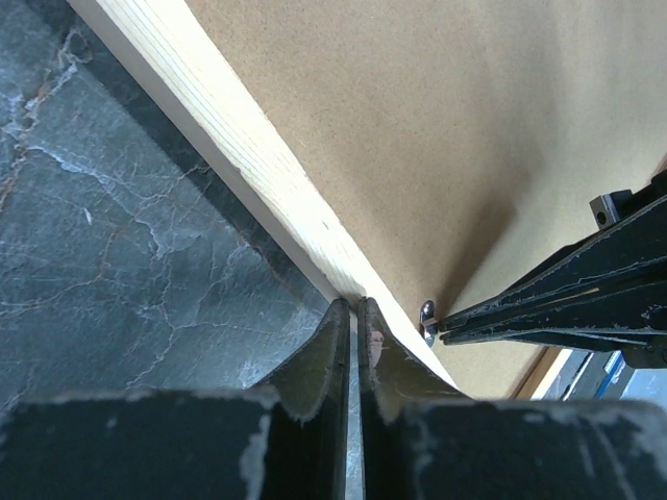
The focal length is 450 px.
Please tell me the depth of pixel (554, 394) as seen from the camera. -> The depth of pixel (554, 394) is 32.5 cm.
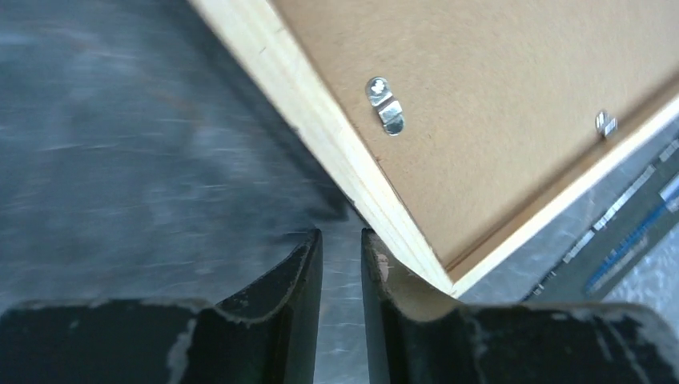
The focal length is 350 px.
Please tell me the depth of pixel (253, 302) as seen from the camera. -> The depth of pixel (253, 302) is 7.3 cm.
